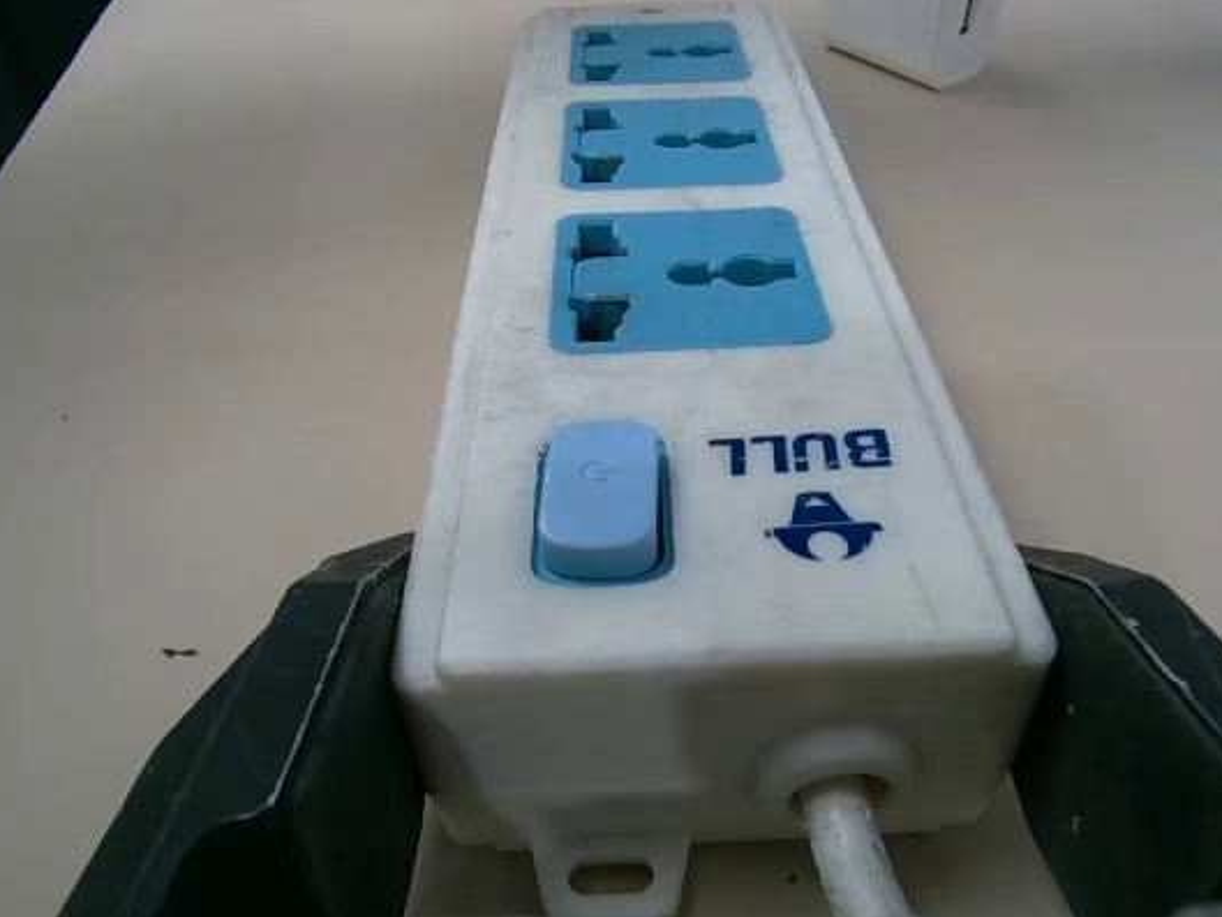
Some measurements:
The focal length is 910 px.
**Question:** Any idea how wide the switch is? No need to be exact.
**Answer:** Something like 1 centimetre.

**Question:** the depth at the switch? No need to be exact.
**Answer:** Looks like 8 centimetres.

